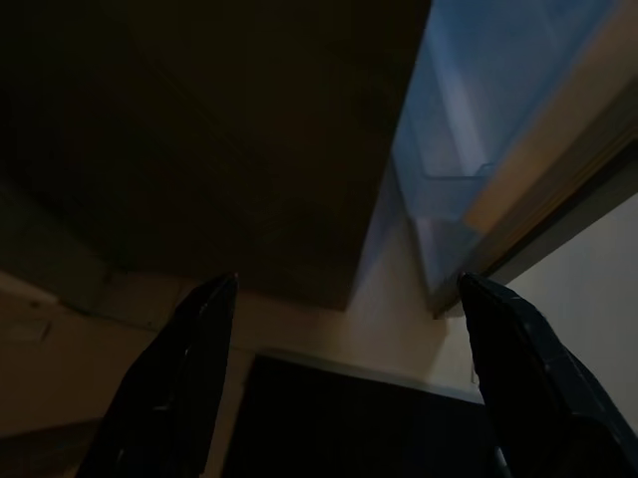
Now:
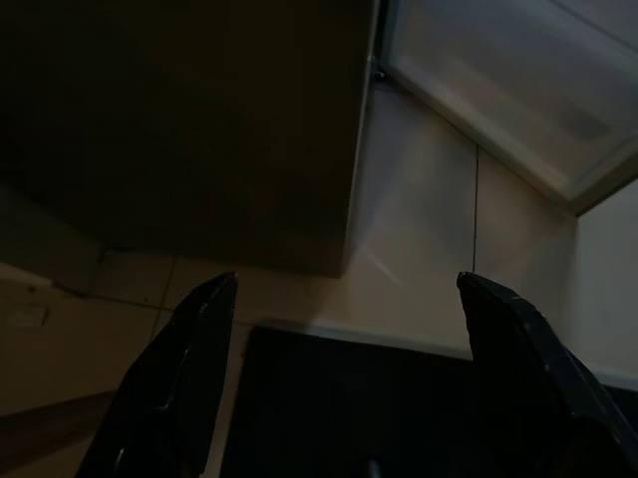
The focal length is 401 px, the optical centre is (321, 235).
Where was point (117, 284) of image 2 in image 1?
[121, 304]
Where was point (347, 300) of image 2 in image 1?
[349, 334]
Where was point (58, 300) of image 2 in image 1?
[61, 316]
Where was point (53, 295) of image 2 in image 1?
[57, 311]
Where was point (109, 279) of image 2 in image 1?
[114, 299]
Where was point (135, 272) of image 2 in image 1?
[140, 293]
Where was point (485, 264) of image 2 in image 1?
hidden
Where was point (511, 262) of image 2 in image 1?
hidden
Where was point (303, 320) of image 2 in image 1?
[304, 351]
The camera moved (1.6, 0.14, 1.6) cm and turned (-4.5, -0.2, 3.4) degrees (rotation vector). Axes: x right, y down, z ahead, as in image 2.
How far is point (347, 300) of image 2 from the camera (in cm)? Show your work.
Match in image 1: (349, 334)
Lens distortion: small
Corrected for the turn = (349, 334) rotated by (4.5, 0.2, -3.4) degrees = (355, 299)
Parallax in x = 355 - 347 = 8 px, too small to triangulate
Estimated depth: about 78.2 cm
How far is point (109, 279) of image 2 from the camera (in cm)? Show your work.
Match in image 1: (114, 299)
Lens distortion: small
Corrected for the turn = (114, 299) rotated by (4.5, 0.2, -3.4) degrees = (121, 279)
Parallax in x = 121 - 109 = 12 px
Pixels from centre = 121 - 321 = -200 px
Depth = (focal length * move right - pixels from centre * move ahead) / parallax = (401 * 1.6 - (-200) * 1.6) / 12 = (641.6 - (-320)) / 12 = 961.6 / 12 = 80.1 cm
